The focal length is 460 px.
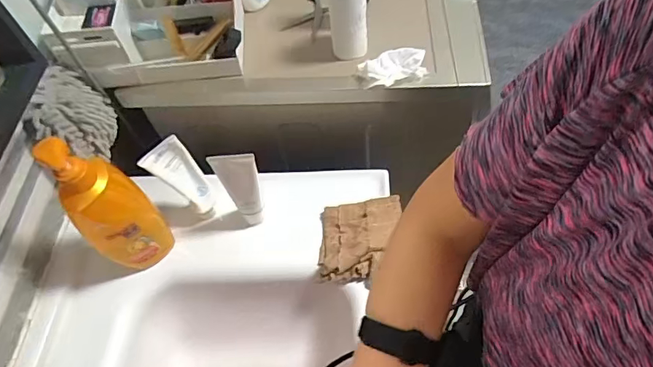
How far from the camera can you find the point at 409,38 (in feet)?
4.29

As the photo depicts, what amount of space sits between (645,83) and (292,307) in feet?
1.97

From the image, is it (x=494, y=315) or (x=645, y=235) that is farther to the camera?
(x=494, y=315)

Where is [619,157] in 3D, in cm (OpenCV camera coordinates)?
(15.8, -1.4, 23.6)

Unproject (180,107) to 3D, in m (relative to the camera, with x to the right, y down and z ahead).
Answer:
(-0.225, -0.118, 0.734)

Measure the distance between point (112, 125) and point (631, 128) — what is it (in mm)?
688

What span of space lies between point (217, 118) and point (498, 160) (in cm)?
54.6

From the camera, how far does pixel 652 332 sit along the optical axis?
8.95 inches

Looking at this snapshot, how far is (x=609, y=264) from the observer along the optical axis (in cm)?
24.2

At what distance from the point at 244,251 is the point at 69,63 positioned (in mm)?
372

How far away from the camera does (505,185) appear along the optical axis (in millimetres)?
312

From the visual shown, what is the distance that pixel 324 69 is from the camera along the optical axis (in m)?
0.73

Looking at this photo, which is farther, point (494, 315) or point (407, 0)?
point (407, 0)

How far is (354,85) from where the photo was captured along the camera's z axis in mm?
699

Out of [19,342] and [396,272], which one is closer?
[396,272]

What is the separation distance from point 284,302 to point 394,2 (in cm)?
83.5

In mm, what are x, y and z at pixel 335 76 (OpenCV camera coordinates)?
(16, -166, 718)

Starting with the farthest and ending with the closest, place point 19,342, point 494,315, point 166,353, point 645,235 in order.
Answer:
point 166,353 > point 19,342 > point 494,315 > point 645,235

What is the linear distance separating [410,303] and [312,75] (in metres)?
0.44

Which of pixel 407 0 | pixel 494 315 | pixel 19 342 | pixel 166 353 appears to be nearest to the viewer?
pixel 494 315

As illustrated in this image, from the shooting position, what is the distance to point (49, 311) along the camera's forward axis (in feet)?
2.19

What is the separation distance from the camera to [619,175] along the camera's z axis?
0.784ft

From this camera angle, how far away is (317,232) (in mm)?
788
